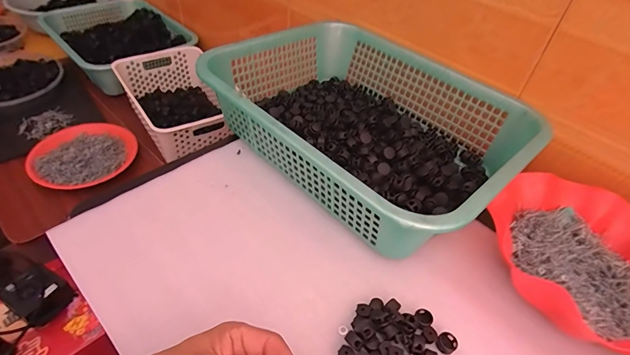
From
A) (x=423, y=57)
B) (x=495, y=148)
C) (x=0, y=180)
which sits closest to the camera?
(x=495, y=148)

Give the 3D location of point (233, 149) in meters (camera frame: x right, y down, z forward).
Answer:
(-0.112, -0.038, 0.509)

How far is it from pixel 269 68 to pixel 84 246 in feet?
1.144

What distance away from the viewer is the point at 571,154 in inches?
18.83

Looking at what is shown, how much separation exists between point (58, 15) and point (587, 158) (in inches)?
52.17

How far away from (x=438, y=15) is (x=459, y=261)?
0.352m

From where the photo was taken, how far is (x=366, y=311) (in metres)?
0.347

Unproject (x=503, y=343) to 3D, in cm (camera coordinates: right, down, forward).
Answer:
(17.6, 15.4, 34.3)

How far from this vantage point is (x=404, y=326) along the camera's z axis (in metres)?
0.338

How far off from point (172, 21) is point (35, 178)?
2.000 ft

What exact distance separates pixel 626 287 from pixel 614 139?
176 mm

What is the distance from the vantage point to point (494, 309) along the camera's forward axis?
0.365m

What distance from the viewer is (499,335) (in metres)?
0.348

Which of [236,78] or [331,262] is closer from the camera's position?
[331,262]

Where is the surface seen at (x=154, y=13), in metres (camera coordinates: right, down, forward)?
(-0.487, -0.498, 1.118)

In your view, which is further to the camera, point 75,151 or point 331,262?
point 75,151

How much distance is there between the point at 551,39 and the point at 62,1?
60.01 inches

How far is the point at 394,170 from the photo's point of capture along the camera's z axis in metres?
0.463

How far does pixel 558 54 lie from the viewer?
441 millimetres

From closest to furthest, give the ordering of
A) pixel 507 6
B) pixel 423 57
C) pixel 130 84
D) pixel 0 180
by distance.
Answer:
pixel 507 6
pixel 423 57
pixel 0 180
pixel 130 84

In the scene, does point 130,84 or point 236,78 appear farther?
point 130,84

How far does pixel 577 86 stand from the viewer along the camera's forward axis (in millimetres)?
442

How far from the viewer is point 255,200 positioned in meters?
0.449
